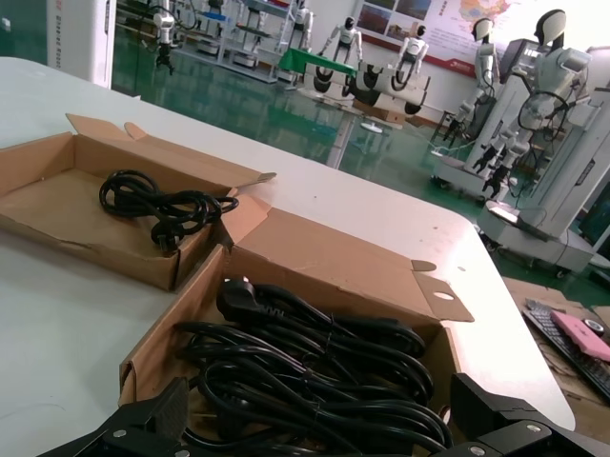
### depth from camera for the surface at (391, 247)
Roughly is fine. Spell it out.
Six hundred one millimetres.

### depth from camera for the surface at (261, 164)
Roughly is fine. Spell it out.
Seven hundred fifty-one millimetres.

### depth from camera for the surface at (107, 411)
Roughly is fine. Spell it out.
Two hundred sixty-one millimetres.

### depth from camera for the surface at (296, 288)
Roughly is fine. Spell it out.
Three hundred ninety-five millimetres.

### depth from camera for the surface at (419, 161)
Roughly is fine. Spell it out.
Three thousand five hundred ninety-eight millimetres.

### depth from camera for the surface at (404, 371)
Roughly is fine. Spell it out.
Three hundred eleven millimetres.

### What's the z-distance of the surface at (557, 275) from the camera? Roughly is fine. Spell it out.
Two thousand one hundred ninety-seven millimetres.

